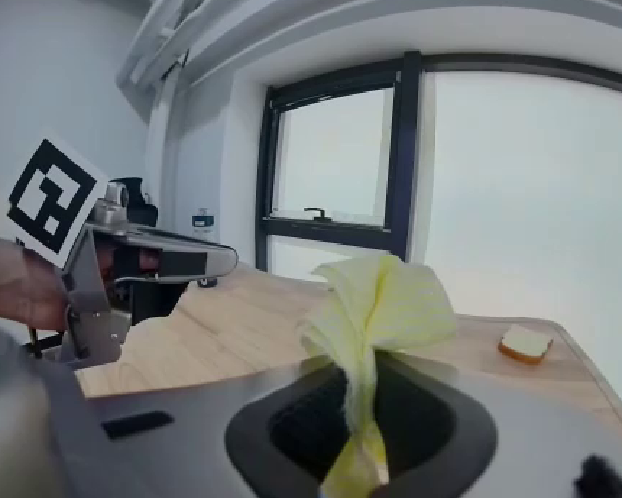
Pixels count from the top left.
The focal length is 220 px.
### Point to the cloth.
(x=373, y=322)

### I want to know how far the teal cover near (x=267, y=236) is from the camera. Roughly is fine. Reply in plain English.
The camera can't see the teal cover from here.

